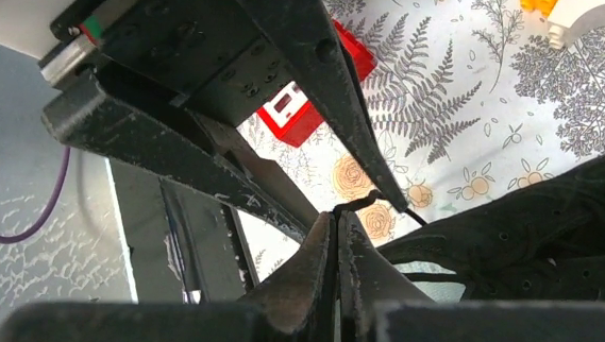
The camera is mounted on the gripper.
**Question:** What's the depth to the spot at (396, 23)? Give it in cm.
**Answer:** 37.4 cm.

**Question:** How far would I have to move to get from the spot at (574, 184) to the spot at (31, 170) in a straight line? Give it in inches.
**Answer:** 23.4 in.

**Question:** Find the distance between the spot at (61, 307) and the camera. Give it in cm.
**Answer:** 3.6 cm.

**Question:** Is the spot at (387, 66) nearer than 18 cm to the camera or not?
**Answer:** No.

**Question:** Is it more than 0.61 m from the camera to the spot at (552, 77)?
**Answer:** No.

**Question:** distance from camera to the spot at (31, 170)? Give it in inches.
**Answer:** 23.2 in.

